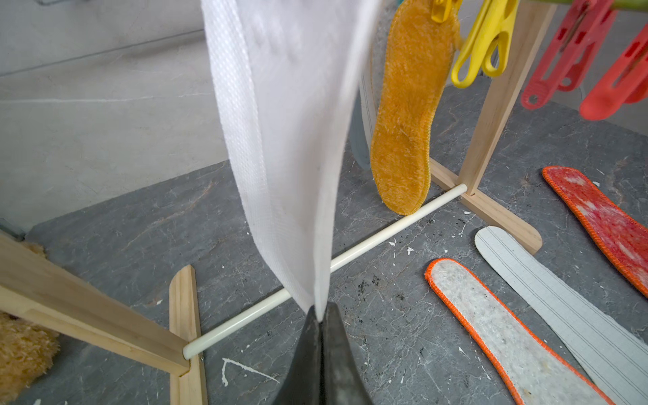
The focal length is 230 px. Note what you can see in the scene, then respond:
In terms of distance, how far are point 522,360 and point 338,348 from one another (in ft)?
0.854

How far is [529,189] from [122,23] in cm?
67.7

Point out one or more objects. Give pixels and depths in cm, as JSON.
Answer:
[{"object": "orange insole", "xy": [407, 116], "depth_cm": 22.0}]

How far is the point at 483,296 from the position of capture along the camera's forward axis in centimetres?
25.3

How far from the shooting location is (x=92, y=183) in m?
0.454

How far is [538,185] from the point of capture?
1.173 feet

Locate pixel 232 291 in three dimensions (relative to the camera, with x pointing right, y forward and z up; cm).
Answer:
(-12.1, 30.2, -12.1)

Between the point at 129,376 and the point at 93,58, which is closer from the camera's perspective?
the point at 129,376

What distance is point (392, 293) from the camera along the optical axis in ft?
0.904

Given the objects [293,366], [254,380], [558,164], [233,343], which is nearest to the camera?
[293,366]

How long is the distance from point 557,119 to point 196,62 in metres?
0.716

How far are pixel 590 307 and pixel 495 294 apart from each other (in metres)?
0.088

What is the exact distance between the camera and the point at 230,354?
0.827ft

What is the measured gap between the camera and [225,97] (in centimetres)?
8.0

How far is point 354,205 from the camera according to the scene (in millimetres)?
378

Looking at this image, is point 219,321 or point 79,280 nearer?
point 79,280

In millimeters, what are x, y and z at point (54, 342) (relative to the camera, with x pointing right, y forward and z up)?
(-299, 252, -155)

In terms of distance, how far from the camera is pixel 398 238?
32.6 centimetres
